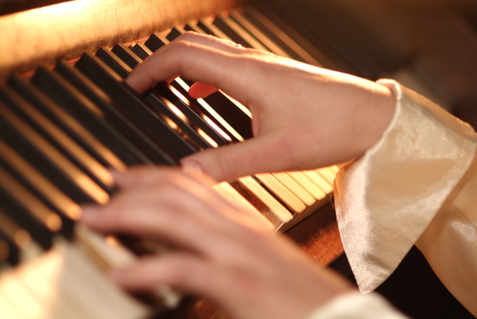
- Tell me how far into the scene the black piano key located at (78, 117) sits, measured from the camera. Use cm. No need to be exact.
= 33
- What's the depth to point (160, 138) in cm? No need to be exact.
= 35
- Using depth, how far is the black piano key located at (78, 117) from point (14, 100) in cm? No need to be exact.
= 3
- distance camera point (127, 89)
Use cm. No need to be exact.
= 36
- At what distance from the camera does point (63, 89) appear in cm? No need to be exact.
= 33
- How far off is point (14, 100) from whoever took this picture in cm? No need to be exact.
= 31
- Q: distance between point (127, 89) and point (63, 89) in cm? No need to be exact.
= 4
